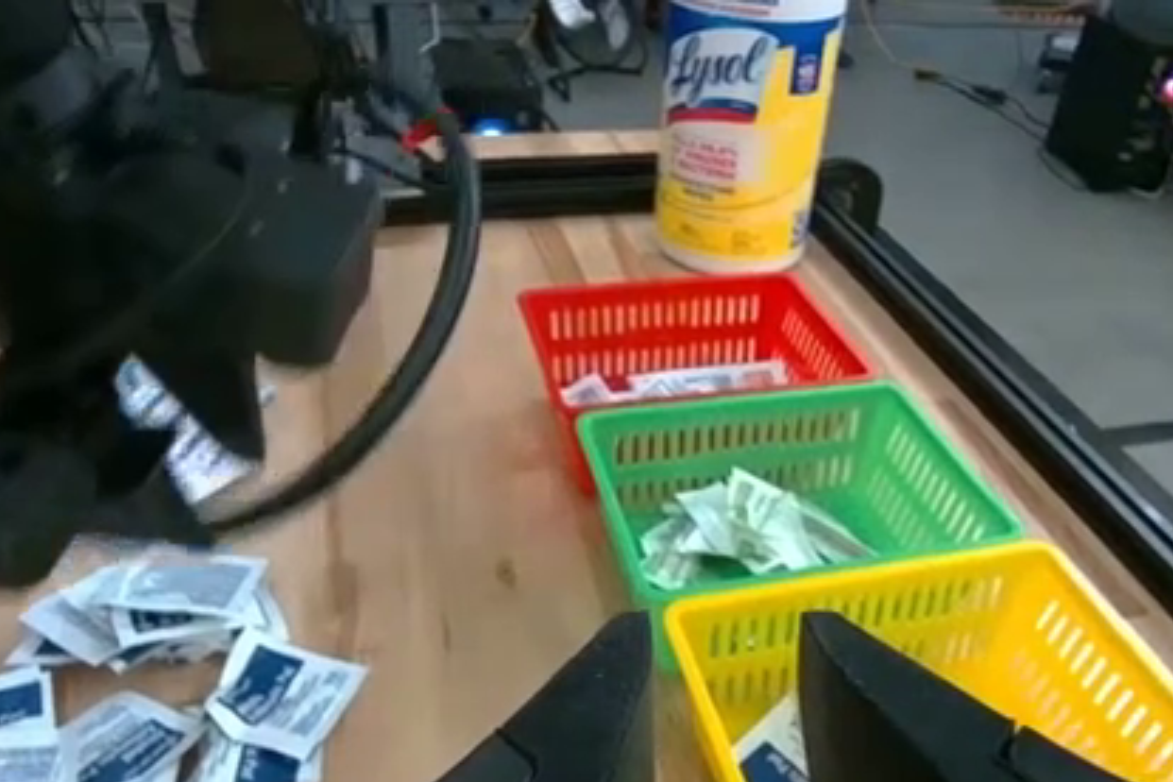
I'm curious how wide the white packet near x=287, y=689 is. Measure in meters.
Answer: About 0.046 m
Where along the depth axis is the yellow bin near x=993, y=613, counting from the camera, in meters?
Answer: About 0.356 m
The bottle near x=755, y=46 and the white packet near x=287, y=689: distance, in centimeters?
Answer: About 43.1 cm
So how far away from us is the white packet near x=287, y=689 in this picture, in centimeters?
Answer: About 33.4 cm
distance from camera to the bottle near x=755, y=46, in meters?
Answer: About 0.531 m
